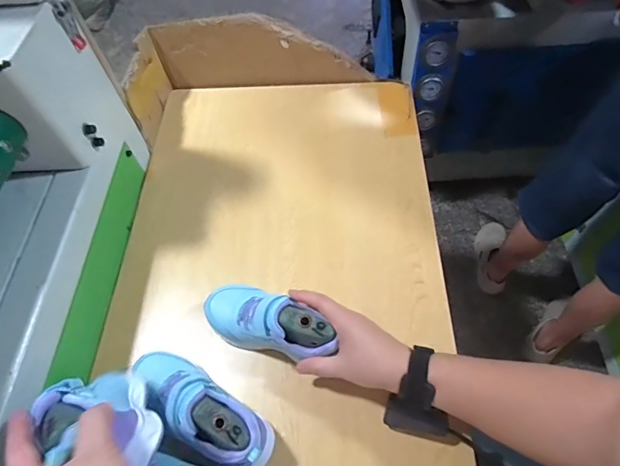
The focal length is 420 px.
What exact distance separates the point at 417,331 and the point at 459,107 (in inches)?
39.43

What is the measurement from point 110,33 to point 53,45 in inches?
83.68

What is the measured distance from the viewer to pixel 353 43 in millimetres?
2099

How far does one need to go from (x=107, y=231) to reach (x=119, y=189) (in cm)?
7.4

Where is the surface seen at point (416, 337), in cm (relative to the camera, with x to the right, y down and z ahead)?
(13.7, 13.4, 54.5)

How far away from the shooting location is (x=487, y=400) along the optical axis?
0.435 m

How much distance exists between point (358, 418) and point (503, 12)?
100.5cm

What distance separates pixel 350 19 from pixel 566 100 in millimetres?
1511

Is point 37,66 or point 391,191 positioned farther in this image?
point 391,191

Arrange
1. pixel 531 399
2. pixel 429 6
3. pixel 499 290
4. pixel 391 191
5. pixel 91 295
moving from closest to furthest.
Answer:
pixel 531 399
pixel 91 295
pixel 391 191
pixel 429 6
pixel 499 290

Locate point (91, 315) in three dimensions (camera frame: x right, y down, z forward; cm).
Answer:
(-28.4, 10.7, 56.7)

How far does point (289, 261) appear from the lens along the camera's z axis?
2.075ft

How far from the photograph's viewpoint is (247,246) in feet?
2.140

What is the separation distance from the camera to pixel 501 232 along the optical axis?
1388 mm

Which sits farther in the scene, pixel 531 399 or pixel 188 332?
pixel 188 332

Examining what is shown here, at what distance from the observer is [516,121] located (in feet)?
4.130

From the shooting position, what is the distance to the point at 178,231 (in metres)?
0.669

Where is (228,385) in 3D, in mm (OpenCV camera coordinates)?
(-102, 190, 541)

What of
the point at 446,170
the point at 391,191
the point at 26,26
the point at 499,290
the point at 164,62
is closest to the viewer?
the point at 26,26

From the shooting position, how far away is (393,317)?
56.3 cm

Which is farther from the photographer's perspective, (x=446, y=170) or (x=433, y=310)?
(x=446, y=170)

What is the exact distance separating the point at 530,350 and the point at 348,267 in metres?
0.885

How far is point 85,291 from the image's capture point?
21.90 inches
